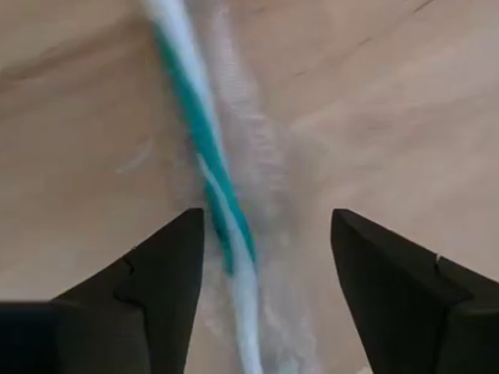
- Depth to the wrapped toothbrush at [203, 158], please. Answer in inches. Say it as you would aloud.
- four inches
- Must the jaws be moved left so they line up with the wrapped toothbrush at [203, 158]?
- yes
